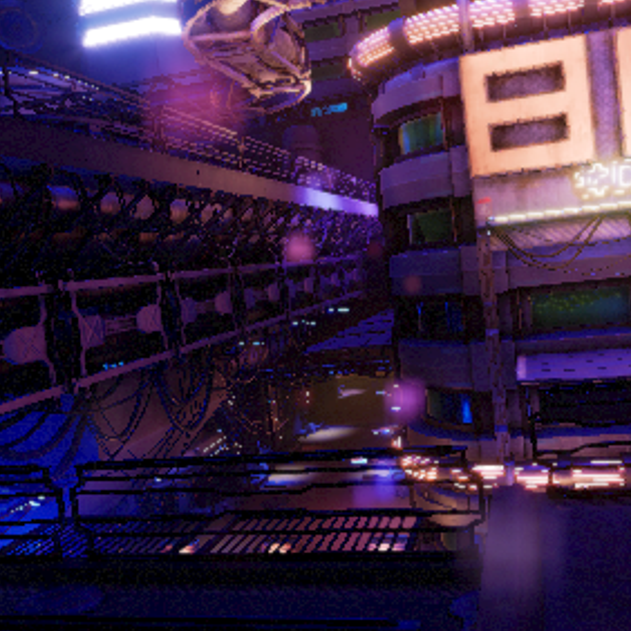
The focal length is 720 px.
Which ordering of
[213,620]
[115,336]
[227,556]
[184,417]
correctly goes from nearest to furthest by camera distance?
1. [213,620]
2. [227,556]
3. [115,336]
4. [184,417]

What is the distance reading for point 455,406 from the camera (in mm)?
23486

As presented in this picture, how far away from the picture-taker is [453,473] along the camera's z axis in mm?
22175

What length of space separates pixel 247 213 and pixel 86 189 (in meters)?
9.09

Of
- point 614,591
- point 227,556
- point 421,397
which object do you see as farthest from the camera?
point 421,397

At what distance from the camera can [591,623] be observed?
5.28m

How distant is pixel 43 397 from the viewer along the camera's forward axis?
1512 cm

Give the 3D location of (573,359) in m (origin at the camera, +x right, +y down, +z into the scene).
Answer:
(7.07, 1.20, 19.20)

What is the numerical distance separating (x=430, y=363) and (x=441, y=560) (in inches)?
609

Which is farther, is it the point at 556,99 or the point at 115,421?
the point at 115,421

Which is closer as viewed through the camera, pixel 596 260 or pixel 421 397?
pixel 596 260

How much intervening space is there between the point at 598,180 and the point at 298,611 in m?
16.1

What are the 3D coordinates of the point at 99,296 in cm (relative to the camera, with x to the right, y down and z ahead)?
(-535, -46, 1813)

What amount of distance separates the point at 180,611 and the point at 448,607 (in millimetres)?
2872

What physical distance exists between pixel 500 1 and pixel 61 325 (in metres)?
14.8

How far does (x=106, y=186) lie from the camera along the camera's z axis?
1501 cm

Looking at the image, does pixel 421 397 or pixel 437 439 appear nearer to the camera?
pixel 437 439

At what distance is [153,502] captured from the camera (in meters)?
47.7

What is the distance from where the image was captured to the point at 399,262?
23.9 meters

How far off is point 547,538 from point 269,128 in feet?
154

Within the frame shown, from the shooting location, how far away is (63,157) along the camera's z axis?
43.9ft

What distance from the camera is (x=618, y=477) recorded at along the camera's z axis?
20450 millimetres

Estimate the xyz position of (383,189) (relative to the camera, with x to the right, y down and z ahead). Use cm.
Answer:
(239, -432, 2449)
